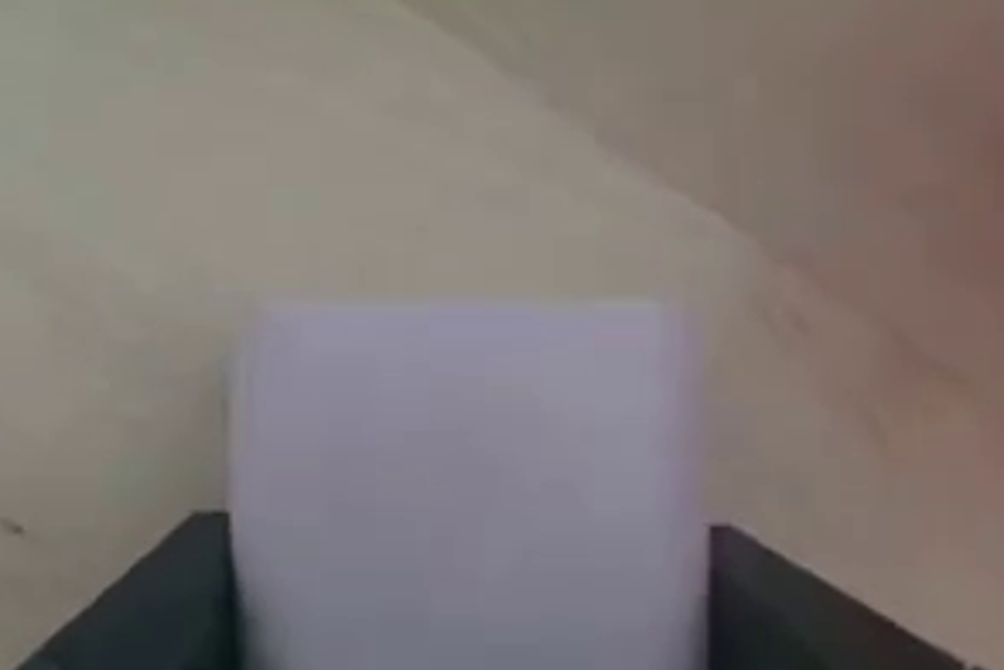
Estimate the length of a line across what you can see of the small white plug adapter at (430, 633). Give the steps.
True size ≈ 3.9 cm
Edge pixels: (243, 638), (704, 627)
Apparent size = √((704 − 243)² + (638 − 627)²) = 461 px
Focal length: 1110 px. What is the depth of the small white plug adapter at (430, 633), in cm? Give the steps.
Distance = focal length × true size ÷ apparent size = 1110 × 3.9 ÷ 461 = 9.4 cm
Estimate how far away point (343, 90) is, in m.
0.12
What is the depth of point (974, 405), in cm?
12.2
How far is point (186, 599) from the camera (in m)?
0.09
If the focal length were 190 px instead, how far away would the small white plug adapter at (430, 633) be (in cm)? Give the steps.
Distance = focal length × true size ÷ apparent size = 190 × 3.9 ÷ 461 = 1.6 cm
